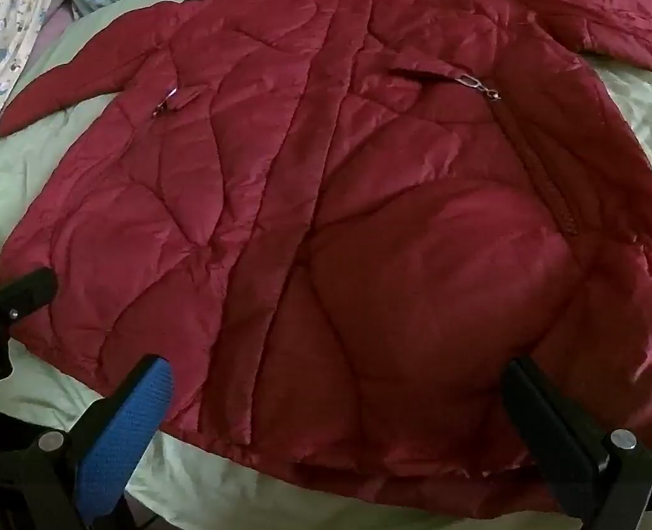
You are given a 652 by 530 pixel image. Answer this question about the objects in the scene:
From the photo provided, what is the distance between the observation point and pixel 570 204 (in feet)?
0.618

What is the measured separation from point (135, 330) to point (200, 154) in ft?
0.461

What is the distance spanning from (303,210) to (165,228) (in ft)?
0.322

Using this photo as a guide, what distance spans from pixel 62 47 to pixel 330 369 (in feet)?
2.549

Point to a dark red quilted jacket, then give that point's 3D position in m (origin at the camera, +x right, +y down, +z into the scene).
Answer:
(359, 202), at (0.020, -0.037, 0.229)

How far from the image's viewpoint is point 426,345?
6.47 inches

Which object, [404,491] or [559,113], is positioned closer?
[404,491]

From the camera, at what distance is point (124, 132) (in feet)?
1.060

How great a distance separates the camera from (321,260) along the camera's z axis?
0.722 feet

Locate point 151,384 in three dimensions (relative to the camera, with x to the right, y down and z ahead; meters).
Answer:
(-0.050, 0.034, 0.100)

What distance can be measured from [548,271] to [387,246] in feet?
0.272

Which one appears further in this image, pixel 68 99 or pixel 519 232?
pixel 68 99

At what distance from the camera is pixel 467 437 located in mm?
141

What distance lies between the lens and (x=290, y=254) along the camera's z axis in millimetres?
230

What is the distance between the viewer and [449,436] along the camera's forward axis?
0.474ft

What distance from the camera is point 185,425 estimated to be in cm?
20.5

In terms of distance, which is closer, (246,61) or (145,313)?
(145,313)

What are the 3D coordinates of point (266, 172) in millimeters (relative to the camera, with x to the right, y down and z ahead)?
(-42, -65, 265)
